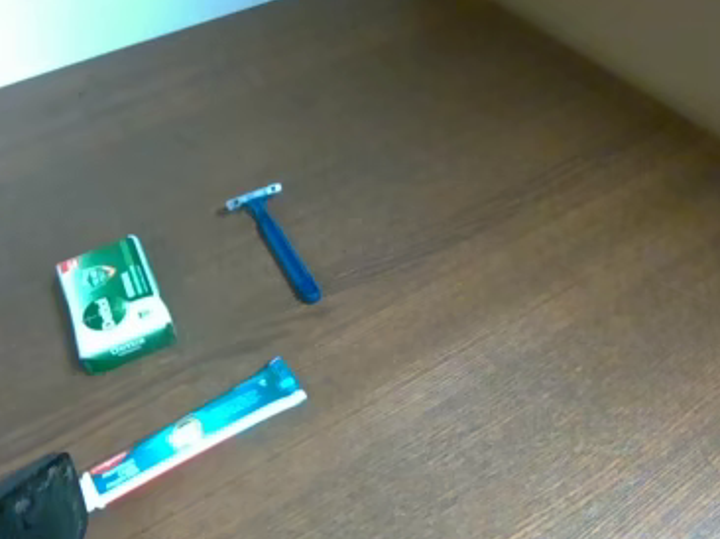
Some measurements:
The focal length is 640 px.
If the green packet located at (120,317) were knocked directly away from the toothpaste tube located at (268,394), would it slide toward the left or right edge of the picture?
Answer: Left.
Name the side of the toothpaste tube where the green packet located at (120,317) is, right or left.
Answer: Left.
